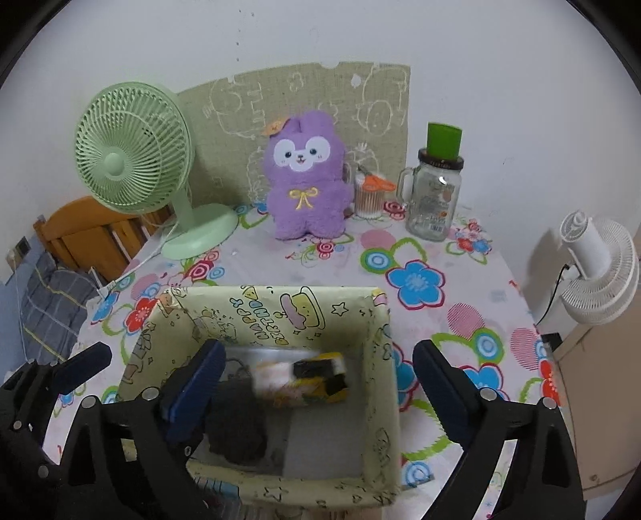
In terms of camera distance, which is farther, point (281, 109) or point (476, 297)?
point (281, 109)

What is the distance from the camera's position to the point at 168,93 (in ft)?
0.667

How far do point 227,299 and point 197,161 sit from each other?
1.352ft

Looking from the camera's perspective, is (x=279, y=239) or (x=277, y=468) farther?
(x=279, y=239)

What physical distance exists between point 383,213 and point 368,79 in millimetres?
256

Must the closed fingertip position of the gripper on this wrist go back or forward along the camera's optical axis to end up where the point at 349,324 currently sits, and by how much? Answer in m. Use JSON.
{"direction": "forward", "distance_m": 0.078}

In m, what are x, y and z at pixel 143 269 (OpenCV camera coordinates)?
(-0.332, -0.008, 0.383)

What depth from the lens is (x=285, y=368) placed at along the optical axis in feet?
0.622

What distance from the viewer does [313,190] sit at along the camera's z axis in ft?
1.173

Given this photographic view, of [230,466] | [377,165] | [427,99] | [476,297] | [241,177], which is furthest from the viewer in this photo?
[241,177]

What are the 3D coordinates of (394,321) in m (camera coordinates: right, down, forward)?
(0.089, 0.055, 0.276)

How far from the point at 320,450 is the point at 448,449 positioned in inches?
4.71

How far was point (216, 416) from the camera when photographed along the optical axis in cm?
16.8

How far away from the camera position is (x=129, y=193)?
263mm

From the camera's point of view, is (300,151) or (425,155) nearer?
(425,155)

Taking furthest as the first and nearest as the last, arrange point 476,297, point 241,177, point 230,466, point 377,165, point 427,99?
point 241,177 → point 377,165 → point 427,99 → point 476,297 → point 230,466

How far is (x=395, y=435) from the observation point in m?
0.107

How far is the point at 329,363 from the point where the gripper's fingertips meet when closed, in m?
0.069

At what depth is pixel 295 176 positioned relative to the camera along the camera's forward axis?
0.353m

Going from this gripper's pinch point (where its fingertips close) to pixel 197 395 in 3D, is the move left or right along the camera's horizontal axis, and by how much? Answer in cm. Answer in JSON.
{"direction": "left", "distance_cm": 4.7}

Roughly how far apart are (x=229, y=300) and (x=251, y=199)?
37.4 cm

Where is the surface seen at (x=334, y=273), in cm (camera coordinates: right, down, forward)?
(2.2, -0.2, 34.3)

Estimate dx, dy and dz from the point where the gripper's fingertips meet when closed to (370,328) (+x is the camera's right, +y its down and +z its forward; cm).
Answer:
(3.9, 0.5, 5.4)

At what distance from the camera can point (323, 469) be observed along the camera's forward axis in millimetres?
160

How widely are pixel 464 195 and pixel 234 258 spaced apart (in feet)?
1.564

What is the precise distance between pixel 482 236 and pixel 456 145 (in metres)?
0.190

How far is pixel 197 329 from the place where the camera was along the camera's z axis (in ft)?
0.758
